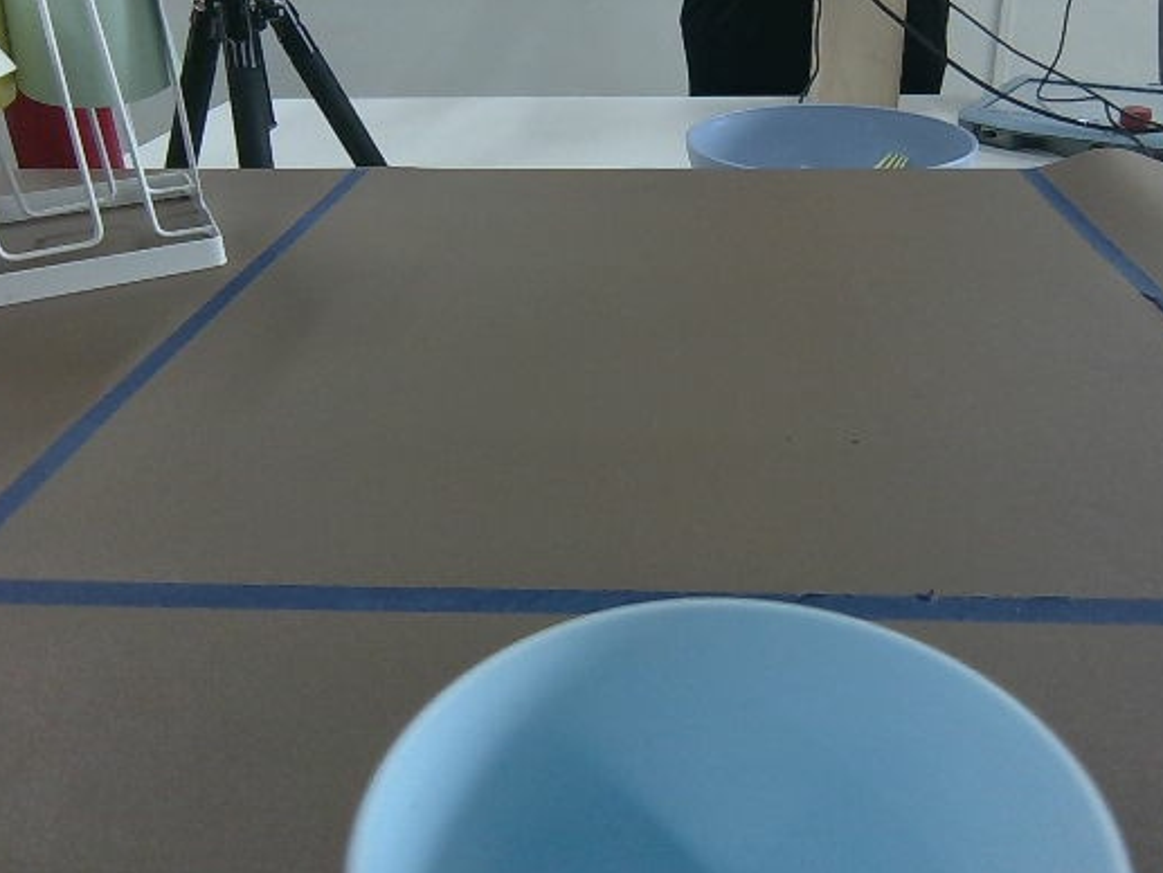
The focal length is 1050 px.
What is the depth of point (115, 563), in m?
0.288
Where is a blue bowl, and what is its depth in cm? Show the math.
Position in the image: (783, 136)
Edges: (687, 136), (972, 136)
Apparent size = 972 - 687 = 285 px
Real size ≈ 19.4 cm
Distance = focal length * real size / apparent size = 1050 * 19.4 / 285 = 71.5 cm
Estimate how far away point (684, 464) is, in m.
0.331
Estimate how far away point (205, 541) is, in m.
0.297
